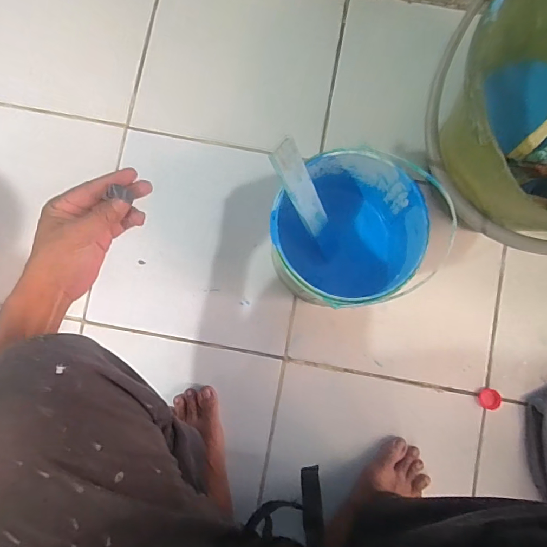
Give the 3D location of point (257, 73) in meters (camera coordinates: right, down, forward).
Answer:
(-0.027, -0.336, 0.686)

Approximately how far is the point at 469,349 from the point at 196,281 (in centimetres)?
43.0

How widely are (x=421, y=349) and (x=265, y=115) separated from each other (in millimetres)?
452

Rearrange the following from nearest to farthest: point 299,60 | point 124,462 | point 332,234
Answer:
point 124,462
point 332,234
point 299,60

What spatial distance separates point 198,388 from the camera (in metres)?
0.603

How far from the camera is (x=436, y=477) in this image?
1.937 feet

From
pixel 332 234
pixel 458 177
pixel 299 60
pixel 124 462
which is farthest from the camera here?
pixel 299 60

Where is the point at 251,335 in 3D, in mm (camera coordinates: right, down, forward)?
(-34, 94, 620)

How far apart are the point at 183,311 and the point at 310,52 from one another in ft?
1.534

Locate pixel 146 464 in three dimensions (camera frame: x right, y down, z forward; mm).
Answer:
(-97, 147, 312)

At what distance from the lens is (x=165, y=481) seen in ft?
1.072

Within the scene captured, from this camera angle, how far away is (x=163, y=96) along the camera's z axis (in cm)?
66.6

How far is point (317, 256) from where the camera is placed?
1.915 feet

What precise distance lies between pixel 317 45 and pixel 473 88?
1.121 feet

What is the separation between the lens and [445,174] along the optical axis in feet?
1.651

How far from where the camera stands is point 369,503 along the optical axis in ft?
1.817

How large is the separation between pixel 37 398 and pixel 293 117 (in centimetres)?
56.0

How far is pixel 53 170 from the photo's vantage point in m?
0.633

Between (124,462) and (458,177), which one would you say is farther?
(458,177)

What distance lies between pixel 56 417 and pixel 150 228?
39.8 cm

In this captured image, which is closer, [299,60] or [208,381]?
[208,381]

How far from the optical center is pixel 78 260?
39.3cm

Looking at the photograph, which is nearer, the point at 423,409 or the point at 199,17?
the point at 423,409
